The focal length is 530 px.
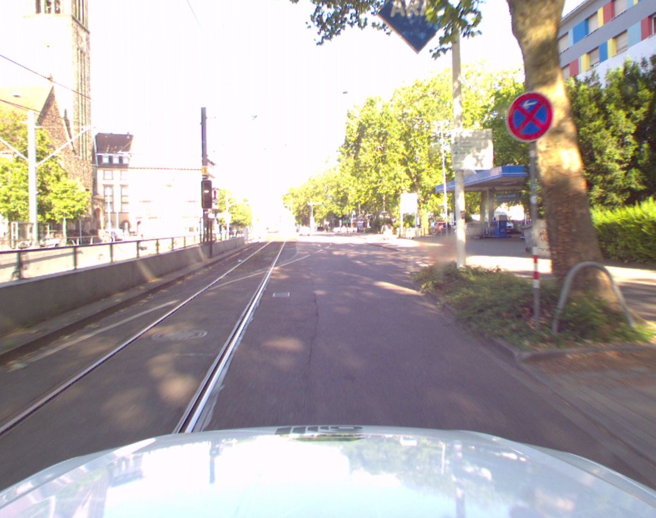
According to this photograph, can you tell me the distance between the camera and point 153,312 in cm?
1016

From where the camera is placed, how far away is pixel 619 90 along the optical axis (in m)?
17.3

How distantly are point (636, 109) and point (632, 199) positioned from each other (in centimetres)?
316

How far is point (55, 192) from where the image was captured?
48.0 meters

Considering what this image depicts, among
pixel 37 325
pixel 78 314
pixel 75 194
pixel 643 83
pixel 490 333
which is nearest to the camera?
pixel 490 333

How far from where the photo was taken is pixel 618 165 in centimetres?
1673

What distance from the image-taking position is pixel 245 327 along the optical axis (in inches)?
332

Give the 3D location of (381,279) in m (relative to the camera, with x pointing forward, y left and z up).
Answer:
(16.04, -1.51, -0.57)

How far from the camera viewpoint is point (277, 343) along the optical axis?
7.28 metres

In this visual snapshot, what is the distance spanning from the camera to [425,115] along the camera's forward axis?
60919 mm

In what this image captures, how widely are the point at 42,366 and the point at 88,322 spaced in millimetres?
2366

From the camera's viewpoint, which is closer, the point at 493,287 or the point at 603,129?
the point at 493,287

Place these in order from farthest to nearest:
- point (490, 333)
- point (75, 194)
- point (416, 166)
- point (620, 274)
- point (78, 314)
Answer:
point (416, 166) > point (75, 194) > point (620, 274) > point (78, 314) > point (490, 333)

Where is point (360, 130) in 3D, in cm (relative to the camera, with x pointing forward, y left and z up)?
(6579, -380, 1581)

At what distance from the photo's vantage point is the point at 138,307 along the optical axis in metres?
10.8

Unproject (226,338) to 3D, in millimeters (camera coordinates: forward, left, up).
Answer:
(7584, 1453, -1087)

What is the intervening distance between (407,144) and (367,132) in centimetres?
725

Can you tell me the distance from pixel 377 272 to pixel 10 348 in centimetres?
1340

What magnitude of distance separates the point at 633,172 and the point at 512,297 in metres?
11.8

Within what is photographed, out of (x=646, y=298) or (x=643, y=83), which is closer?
(x=646, y=298)

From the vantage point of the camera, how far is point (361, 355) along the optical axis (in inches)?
262

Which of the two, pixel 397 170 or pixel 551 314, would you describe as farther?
pixel 397 170

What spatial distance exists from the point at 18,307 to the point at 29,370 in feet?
5.79
